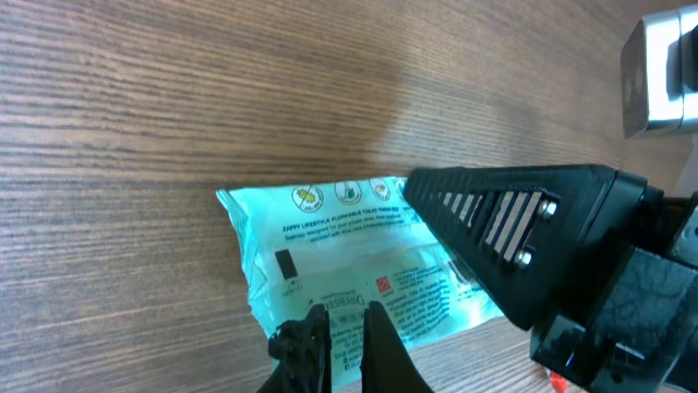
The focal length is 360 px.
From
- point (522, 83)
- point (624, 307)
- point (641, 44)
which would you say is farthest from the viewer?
point (522, 83)

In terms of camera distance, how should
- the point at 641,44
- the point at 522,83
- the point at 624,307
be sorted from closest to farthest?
the point at 624,307 < the point at 641,44 < the point at 522,83

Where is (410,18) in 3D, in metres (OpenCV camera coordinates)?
(0.032, -0.095, 0.186)

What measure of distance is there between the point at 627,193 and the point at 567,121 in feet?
0.662

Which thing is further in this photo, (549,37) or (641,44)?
(549,37)

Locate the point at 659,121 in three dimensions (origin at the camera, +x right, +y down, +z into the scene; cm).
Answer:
(10.8, -2.7, 12.2)

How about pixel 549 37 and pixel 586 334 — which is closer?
pixel 586 334

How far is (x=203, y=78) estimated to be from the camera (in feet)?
0.430

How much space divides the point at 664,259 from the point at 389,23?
14.9 cm

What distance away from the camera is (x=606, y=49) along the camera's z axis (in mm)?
324

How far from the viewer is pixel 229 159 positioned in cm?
13.8

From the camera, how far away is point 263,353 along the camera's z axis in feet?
0.496

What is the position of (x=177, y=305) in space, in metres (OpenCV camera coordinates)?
(-0.064, 0.040, 0.131)

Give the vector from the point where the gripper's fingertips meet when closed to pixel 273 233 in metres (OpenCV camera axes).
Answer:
(-0.028, -0.020, 0.039)

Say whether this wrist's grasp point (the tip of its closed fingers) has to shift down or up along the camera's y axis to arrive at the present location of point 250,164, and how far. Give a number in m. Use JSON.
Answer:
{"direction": "up", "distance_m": 0.047}

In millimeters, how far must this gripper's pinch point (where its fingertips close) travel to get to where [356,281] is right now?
48

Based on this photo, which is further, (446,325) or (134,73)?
(446,325)

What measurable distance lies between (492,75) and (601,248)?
0.146 metres

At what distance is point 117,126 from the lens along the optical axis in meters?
0.117

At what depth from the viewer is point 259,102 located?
0.143m

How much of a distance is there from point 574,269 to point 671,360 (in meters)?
0.034

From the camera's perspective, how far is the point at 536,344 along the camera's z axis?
0.376 ft

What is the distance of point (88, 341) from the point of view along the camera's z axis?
116 mm

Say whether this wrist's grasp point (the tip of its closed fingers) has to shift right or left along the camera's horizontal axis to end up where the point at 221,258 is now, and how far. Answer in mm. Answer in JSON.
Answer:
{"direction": "left", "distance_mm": 49}

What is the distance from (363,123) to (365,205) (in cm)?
4.2

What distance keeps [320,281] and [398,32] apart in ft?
0.431

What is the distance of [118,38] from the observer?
0.115 m
